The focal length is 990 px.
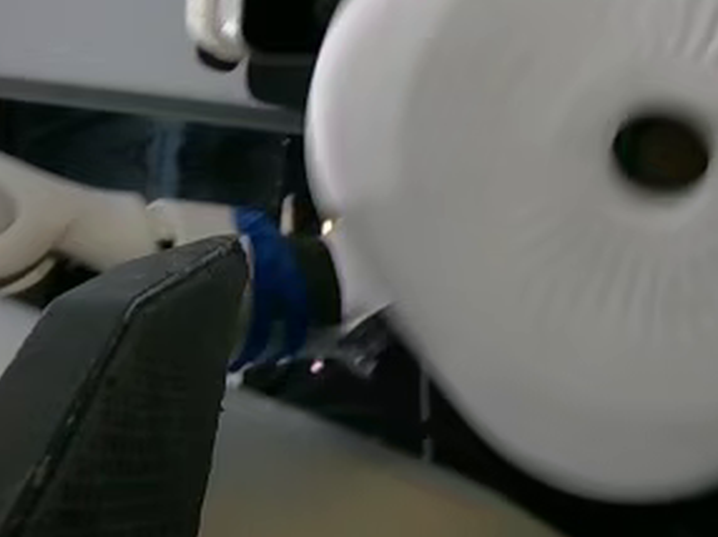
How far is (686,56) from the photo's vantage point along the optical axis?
0.074 m

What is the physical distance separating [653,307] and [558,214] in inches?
0.45

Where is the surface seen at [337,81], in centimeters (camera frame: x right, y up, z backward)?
(-0.2, 1.7, -8.8)

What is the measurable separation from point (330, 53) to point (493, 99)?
1.6 cm

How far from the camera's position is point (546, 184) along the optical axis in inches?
3.30

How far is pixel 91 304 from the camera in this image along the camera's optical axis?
82 millimetres

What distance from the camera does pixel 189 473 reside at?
0.295ft

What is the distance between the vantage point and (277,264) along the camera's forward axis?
1.288ft

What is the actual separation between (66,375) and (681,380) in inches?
1.97

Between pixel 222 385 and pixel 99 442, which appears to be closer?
pixel 99 442

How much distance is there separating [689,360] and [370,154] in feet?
0.110

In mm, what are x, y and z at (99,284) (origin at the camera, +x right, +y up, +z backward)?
(-21, -1, -86)

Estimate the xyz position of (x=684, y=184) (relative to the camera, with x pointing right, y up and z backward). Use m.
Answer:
(0.027, 0.007, -0.079)

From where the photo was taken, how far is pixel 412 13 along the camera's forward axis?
8.3 cm

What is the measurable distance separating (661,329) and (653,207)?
11mm

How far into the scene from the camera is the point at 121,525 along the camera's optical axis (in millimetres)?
77

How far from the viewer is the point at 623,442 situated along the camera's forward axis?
0.292ft

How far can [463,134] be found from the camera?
0.085 m
